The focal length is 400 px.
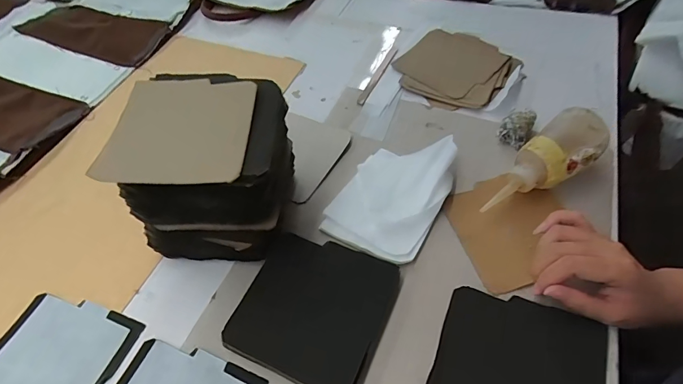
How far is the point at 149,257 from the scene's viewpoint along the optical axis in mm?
432

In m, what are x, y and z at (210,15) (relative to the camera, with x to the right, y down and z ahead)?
(-0.228, -0.306, 0.697)

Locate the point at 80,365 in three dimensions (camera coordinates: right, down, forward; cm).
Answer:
(-24.4, 16.3, 37.6)

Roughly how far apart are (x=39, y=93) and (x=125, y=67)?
0.412 ft

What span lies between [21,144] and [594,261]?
0.669 m

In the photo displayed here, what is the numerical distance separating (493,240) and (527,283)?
5.5 centimetres

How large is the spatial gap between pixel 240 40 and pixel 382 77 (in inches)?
10.59

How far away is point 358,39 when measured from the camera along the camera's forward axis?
2.171 ft

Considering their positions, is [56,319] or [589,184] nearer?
[56,319]

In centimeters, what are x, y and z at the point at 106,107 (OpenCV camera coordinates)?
(-34.3, -12.3, 58.6)

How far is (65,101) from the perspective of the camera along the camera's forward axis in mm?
588

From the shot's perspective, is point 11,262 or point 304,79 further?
point 304,79

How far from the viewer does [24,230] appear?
474mm

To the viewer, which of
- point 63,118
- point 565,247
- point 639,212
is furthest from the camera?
point 639,212

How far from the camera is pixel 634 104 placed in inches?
23.71

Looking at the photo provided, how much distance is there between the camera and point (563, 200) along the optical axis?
0.477 m

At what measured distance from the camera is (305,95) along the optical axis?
59.5 cm

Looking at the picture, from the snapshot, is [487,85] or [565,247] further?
[487,85]

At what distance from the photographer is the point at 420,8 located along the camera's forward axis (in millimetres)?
784

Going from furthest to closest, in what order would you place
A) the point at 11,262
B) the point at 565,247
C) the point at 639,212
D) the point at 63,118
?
the point at 639,212
the point at 63,118
the point at 11,262
the point at 565,247

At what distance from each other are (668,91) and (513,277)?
409 mm

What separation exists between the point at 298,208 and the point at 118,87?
37.2cm

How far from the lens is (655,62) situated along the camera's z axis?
0.566m
